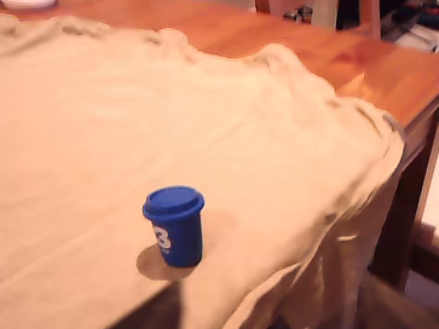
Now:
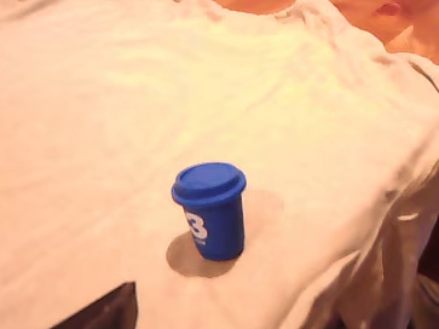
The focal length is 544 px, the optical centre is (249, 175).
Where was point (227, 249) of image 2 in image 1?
[188, 258]
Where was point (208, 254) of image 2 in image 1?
[172, 262]
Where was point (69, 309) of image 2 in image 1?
[54, 303]
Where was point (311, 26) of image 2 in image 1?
[274, 71]
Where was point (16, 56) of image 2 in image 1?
[10, 89]
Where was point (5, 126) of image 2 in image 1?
[0, 151]
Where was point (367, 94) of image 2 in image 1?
[317, 132]
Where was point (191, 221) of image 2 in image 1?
[158, 234]
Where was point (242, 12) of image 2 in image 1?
[215, 56]
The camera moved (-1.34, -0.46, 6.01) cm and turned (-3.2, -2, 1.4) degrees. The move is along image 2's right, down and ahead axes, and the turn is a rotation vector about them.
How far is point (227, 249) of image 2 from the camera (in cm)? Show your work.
Same point in image 1: (188, 258)
Lens distortion: small
Corrected for the turn = (188, 258) rotated by (3.2, 2, -1.4) degrees = (209, 228)
Shift in y = 228 − 249 = -21 px
Pixels from centre = 228 − 175 = 53 px
Depth = (focal length × move down − pixels from centre × move ahead) / shift = (544 × (-0.46) − 53 × 6.01) / (-21) = (-250.24 − 318.53) / (-21) = -568.77 / (-21) = 27.1 cm
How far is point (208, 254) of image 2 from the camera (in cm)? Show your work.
Same point in image 1: (172, 262)
Lens distortion: small
Corrected for the turn = (172, 262) rotated by (3.2, 2, -1.4) degrees = (194, 232)
Shift in y = 232 − 254 = -22 px
Pixels from centre = 232 − 175 = 57 px
Depth = (focal length × move down − pixels from centre × move ahead) / shift = (544 × (-0.46) − 57 × 6.01) / (-22) = (-250.24 − 342.57) / (-22) = -592.81 / (-22) = 26.9 cm
